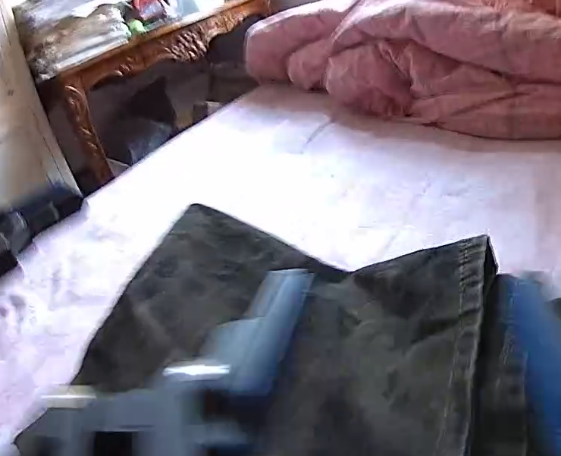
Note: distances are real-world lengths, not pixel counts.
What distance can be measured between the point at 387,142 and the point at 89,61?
0.960 meters

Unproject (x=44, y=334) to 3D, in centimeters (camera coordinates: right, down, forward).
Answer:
(-26.3, 12.0, 45.3)

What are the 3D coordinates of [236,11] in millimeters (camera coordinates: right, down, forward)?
(-180, -721, 1471)

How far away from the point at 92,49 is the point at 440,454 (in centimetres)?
133.8

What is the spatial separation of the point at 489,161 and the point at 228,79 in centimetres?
113.4

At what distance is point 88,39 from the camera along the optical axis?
1.194 m

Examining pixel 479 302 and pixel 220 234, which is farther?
pixel 220 234

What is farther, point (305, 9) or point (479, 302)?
point (305, 9)

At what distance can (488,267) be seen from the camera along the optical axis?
0.249 meters

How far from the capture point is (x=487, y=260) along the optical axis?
0.817ft

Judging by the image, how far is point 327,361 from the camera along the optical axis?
27.3 centimetres

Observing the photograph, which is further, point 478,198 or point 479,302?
point 478,198

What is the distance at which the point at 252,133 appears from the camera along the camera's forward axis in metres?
0.786

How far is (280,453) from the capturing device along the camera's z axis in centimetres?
23.5

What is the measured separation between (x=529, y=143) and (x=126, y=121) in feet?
4.836

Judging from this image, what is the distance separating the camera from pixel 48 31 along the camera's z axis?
1.100 metres

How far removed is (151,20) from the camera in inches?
53.00

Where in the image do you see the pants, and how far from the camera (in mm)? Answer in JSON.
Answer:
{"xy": [381, 407], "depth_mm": 232}
